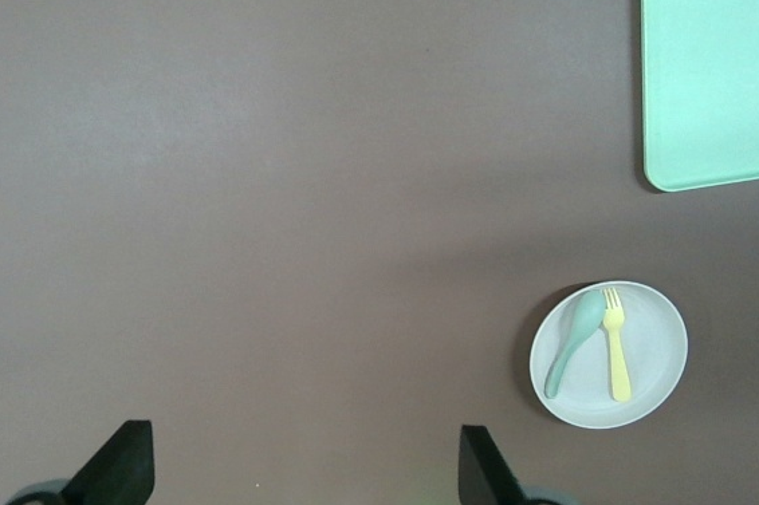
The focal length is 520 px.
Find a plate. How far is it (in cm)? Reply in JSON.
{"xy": [651, 334], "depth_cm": 65.9}
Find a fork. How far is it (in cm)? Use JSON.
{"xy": [616, 361], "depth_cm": 66.4}
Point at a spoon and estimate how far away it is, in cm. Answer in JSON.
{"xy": [569, 355], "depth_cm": 65.7}
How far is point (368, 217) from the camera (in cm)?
62.8
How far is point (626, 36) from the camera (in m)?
0.587
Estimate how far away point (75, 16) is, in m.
0.573
